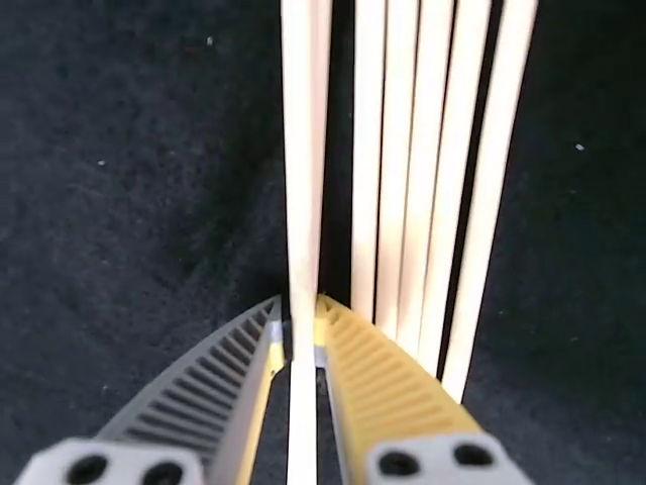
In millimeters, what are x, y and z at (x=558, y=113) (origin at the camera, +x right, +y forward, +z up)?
(55, 102, 27)

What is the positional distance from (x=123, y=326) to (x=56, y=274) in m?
0.024

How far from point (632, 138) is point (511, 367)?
68 mm

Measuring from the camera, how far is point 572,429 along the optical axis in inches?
5.63

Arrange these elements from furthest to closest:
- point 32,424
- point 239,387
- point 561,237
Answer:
1. point 32,424
2. point 561,237
3. point 239,387

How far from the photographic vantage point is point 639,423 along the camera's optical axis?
0.466ft

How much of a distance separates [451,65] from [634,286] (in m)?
0.076

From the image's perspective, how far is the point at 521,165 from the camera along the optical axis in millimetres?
108

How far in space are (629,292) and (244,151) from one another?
107mm

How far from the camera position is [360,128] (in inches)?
4.40

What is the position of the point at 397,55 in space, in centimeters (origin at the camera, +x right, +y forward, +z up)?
(1.9, 10.3, 4.1)

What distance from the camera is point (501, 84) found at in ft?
0.333

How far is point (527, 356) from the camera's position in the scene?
0.430 ft

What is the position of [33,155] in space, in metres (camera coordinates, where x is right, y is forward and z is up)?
(-0.069, 0.115, 0.020)

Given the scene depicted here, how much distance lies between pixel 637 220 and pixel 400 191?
5.8 cm

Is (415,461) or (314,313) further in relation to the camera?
(314,313)

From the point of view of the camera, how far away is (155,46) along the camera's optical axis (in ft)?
0.339

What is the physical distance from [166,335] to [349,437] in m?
0.075

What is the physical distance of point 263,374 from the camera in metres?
0.107

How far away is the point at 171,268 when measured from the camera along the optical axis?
12.9cm

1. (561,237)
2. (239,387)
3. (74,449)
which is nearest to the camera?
(74,449)

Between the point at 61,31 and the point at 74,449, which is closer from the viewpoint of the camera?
the point at 74,449
